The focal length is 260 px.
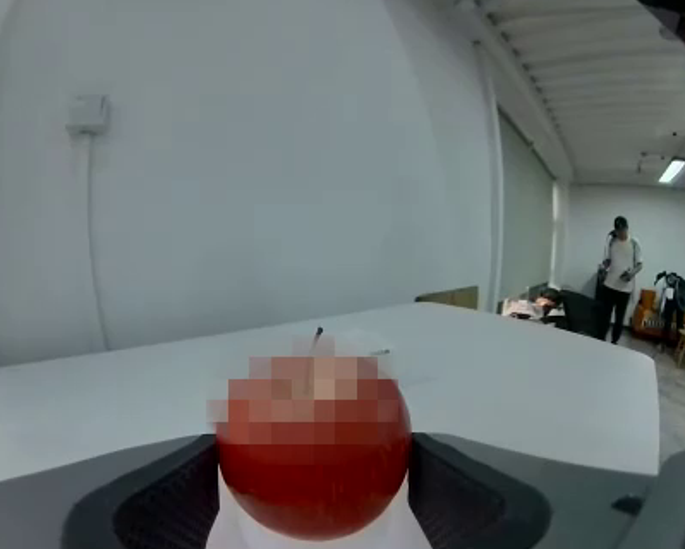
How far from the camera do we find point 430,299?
1.141 meters

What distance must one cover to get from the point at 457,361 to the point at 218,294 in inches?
20.58

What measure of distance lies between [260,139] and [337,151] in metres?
0.247

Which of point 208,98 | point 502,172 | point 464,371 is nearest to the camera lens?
point 464,371

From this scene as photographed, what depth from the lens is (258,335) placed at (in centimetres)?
49.1

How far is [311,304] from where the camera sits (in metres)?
0.748

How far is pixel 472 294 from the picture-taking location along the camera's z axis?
1.439 m

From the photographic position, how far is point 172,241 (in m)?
0.505

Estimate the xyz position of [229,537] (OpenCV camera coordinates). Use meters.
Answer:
(-0.065, 0.156, 0.098)

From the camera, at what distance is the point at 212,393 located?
0.847 ft

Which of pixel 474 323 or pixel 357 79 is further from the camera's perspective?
pixel 357 79

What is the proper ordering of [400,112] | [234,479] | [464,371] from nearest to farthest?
1. [234,479]
2. [464,371]
3. [400,112]

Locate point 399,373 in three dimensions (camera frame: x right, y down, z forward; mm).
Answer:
(75, 126, 316)

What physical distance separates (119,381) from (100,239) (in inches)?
13.07

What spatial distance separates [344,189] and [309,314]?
0.398m

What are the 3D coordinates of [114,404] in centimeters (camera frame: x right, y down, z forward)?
(-26.0, 14.2, 20.6)

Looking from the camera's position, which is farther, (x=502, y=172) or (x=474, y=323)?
(x=502, y=172)

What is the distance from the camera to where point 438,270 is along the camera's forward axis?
1.187 meters

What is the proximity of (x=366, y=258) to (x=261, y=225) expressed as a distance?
0.378 metres

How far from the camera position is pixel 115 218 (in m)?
0.425

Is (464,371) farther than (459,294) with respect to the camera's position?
No

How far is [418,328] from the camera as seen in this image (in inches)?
20.60

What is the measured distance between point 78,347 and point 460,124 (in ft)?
5.820
